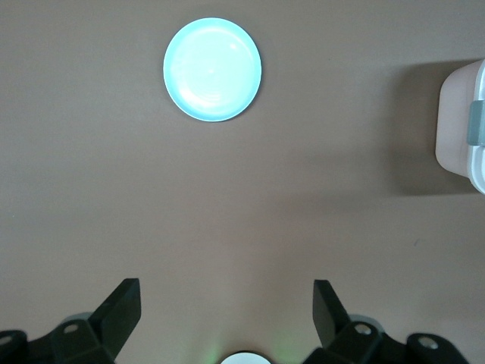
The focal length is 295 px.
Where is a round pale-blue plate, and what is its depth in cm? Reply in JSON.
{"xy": [213, 70], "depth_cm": 55.6}
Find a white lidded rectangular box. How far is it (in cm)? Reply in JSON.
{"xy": [462, 122], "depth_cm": 47.3}
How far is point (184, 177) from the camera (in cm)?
61.1
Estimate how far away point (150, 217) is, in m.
0.63
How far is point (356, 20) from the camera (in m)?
0.53
